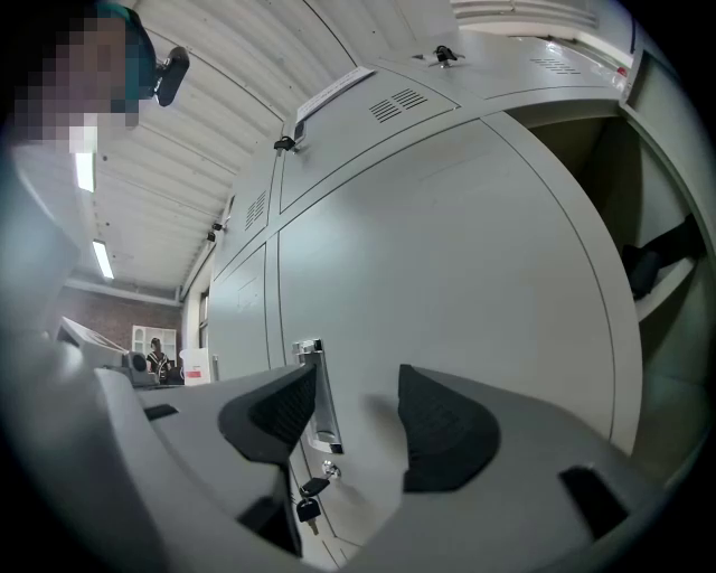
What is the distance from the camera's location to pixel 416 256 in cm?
11.9

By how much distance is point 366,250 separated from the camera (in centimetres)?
14.2

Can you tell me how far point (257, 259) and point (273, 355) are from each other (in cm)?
14.3

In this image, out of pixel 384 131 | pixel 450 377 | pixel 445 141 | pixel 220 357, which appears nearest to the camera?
pixel 450 377

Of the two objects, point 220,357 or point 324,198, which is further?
point 220,357

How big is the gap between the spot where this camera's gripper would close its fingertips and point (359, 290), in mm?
57

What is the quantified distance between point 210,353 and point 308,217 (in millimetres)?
377

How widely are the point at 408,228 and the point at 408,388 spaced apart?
0.112 meters

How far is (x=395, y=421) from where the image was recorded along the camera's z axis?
0.339ft

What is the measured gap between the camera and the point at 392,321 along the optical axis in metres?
0.121

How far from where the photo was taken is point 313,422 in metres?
0.140

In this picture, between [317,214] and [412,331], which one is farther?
[317,214]

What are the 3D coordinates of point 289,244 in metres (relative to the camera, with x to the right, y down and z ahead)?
(-0.085, -0.048, 0.199)

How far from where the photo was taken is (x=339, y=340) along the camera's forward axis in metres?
0.140

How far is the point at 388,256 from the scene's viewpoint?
0.429ft

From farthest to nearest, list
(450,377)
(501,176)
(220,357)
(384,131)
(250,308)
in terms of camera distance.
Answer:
(220,357)
(250,308)
(384,131)
(501,176)
(450,377)

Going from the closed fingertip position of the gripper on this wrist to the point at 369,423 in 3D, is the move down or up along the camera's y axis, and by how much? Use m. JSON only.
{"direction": "down", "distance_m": 0.061}

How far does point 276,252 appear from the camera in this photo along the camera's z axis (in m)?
0.210

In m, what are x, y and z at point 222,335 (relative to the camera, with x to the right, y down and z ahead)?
(-0.263, 0.102, 0.268)

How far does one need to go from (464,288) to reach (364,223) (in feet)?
0.323

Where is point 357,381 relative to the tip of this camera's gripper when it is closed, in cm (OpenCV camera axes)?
(0.7, 2.7, 1.9)

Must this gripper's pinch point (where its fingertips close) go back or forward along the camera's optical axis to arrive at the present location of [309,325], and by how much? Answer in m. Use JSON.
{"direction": "forward", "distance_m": 0.054}

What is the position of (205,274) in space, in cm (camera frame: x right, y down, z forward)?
(-262.8, -13.8, 232.5)

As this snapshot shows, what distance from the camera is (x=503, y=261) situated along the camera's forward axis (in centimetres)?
8.9

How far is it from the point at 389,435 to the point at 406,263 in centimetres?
13.5

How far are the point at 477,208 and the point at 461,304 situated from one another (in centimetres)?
7.1
